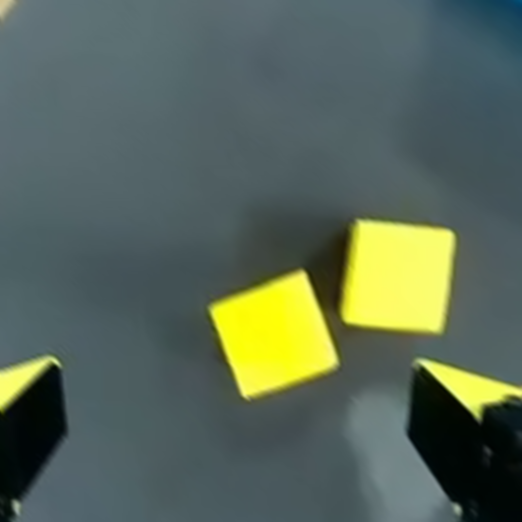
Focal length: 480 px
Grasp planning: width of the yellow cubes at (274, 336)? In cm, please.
~3.2cm
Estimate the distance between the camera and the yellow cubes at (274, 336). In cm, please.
~13.6cm
